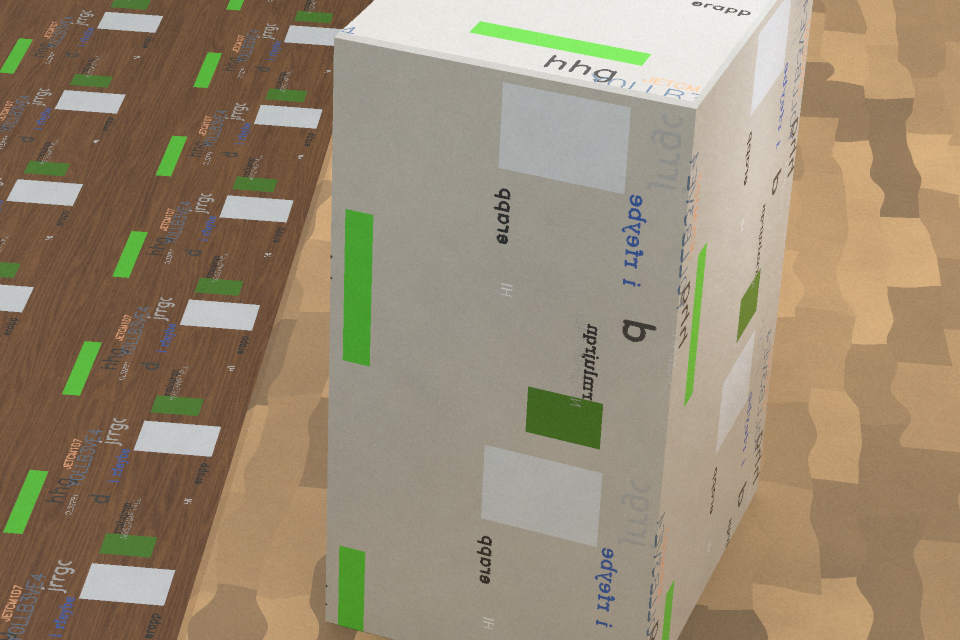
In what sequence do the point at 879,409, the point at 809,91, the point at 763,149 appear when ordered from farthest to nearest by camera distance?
the point at 809,91 > the point at 879,409 > the point at 763,149

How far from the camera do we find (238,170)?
2750 mm

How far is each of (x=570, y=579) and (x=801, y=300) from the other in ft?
0.536

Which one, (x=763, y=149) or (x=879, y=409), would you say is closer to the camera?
(x=763, y=149)

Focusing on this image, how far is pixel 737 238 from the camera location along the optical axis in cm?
47.3

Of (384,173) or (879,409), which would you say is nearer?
(384,173)

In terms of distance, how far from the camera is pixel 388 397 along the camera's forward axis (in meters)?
0.470

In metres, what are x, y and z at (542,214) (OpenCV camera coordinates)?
(0.010, -0.018, 0.441)

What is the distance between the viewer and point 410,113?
441 millimetres

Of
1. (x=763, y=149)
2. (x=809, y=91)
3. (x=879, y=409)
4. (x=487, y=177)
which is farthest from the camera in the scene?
(x=809, y=91)

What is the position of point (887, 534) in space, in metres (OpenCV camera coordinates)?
(0.083, 0.044, 0.535)

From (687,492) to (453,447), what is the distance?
0.146 feet

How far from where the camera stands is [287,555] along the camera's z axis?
20.46 inches

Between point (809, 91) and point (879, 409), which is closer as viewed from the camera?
point (879, 409)

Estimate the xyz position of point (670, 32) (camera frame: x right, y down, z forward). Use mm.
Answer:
(32, -49, 445)

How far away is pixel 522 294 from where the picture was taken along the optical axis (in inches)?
17.71

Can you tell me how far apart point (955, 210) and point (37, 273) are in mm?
1961

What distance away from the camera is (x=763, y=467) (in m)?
0.555

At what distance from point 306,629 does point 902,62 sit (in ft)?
1.023

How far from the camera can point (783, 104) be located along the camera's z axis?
0.486 meters

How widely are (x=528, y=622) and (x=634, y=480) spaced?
0.132ft

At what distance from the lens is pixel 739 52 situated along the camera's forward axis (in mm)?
442

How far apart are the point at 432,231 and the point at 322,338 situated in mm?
147
